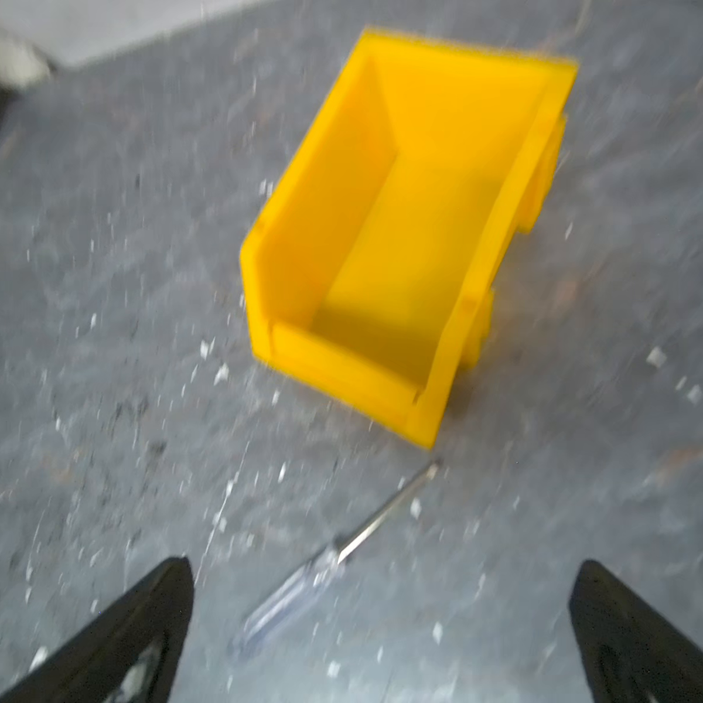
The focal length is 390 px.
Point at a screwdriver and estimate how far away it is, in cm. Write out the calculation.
Position in the image: (299, 591)
Endpoints: (231, 652), (439, 465)
Size in pixels = sqrt((439 - 231)^2 + (652 - 465)^2) = 280 px
Physical size: about 15.6 cm
Distance = focal length * physical size / size in pixels = 390 * 15.6 / 280 = 21.7 cm
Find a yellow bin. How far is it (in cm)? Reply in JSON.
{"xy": [420, 171], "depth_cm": 28.4}
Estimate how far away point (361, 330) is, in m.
0.265
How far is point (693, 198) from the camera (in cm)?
24.6
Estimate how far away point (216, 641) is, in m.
0.229
